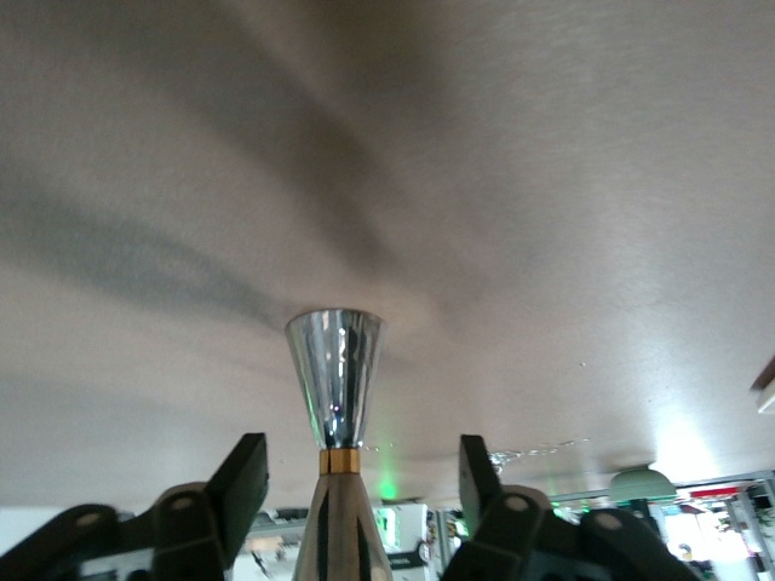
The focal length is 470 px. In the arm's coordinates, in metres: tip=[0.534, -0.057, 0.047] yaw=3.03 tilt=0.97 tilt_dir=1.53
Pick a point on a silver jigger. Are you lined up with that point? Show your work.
Silver jigger: at (338, 369)
Spot straight below the gripper: (361, 473)
Gap right in the picture ≈ -0.005 m
Gap up in the picture ≈ 0.016 m
Picture right, in the arm's axes = (cos(yaw), sin(yaw)) = (cos(3.03), sin(3.03)) = (-0.994, 0.111)
Picture up, in the arm's axes = (-sin(yaw), cos(yaw)) = (-0.111, -0.994)
Move = gap right × picture right + gap up × picture up = -0.005 × (-0.994, 0.111) + 0.016 × (-0.111, -0.994) = (0.003, -0.016) m
Target = tip + move = (0.534, -0.057) + (0.003, -0.016) = (0.537, -0.073) m
Distance to move = √(0.003² + (-0.016)²) = 0.016 m
Lined up (within 0.02 m)? 0.016 < 0.02, so yes
